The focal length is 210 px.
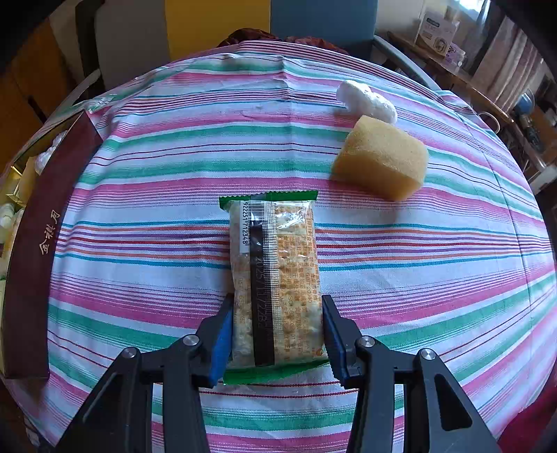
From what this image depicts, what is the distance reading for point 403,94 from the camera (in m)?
0.229

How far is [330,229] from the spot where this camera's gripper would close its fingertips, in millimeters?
59

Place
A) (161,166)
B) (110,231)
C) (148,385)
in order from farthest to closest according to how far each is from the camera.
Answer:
(161,166), (110,231), (148,385)

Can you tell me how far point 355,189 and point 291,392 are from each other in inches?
5.86

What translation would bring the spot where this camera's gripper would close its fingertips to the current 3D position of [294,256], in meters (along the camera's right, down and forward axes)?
(0.008, -0.030, -0.017)

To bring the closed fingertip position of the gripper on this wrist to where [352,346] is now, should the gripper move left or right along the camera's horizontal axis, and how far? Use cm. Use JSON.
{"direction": "right", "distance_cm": 2.9}

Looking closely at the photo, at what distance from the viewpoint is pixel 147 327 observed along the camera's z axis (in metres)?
0.112

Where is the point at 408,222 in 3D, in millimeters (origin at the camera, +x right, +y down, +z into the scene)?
(104, -17, 147)

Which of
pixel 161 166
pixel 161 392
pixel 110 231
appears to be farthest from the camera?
pixel 161 166

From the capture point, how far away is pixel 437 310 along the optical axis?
0.121m

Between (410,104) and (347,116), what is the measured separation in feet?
0.462

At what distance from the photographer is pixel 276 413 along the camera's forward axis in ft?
0.316

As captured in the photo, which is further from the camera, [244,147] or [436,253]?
[244,147]

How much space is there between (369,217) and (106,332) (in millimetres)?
211

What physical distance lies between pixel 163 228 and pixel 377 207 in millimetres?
159

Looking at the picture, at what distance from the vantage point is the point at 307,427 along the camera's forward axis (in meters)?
0.092

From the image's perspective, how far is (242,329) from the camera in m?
0.097

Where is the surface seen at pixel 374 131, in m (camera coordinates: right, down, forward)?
(0.075, -0.087, 0.137)

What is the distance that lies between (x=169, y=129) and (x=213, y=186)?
0.333 ft

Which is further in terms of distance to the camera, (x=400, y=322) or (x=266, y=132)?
(x=266, y=132)

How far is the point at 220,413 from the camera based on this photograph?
0.095 metres

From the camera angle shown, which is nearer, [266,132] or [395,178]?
[395,178]

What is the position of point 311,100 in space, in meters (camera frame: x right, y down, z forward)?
(0.038, -0.160, 0.198)

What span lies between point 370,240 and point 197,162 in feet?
0.487

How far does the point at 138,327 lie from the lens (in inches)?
4.38

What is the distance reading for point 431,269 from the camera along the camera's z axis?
0.133 m

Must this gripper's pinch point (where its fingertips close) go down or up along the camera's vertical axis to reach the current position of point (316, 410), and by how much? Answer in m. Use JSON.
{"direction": "down", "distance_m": 0.062}
